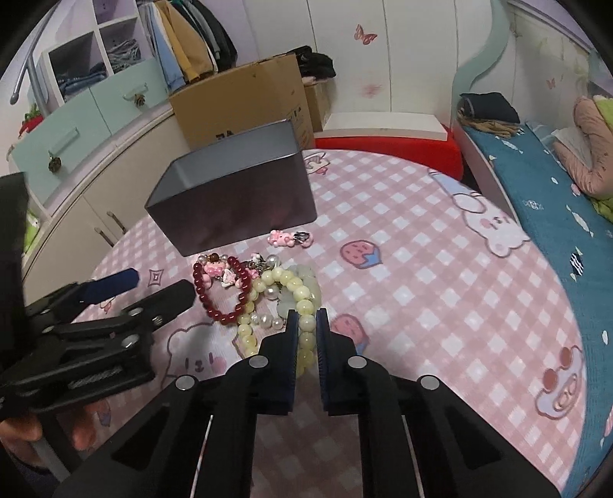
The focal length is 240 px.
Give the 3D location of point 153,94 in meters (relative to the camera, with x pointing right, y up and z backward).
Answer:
(-0.657, 0.673, -0.698)

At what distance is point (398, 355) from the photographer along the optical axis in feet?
0.406

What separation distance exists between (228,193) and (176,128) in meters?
0.912

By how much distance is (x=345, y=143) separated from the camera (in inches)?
42.94

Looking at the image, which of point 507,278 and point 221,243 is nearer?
point 507,278

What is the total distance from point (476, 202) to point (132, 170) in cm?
93.1

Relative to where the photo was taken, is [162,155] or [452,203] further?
[162,155]

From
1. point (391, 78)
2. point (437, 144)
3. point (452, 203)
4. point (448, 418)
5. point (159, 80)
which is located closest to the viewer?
point (448, 418)

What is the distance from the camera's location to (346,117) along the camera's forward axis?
119.0cm

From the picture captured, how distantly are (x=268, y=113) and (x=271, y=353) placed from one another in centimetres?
79.6

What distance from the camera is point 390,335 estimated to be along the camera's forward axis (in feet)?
0.439

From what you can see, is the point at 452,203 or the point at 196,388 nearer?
the point at 196,388

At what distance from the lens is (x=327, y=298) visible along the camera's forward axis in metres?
0.160

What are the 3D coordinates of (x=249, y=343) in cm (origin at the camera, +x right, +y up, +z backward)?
(-3.8, -6.2, -14.5)

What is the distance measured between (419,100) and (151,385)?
1574 mm

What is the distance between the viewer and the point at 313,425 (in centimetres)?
10.7

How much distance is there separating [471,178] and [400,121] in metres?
0.526

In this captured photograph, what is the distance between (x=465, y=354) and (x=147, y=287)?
27.9cm

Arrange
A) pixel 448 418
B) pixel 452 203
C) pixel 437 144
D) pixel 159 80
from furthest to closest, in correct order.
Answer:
pixel 437 144 → pixel 159 80 → pixel 452 203 → pixel 448 418

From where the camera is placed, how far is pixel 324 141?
111.0cm

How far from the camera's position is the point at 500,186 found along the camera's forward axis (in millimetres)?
627

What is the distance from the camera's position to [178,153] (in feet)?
2.737

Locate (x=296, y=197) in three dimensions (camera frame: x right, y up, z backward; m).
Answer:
(-0.008, 0.041, -0.188)
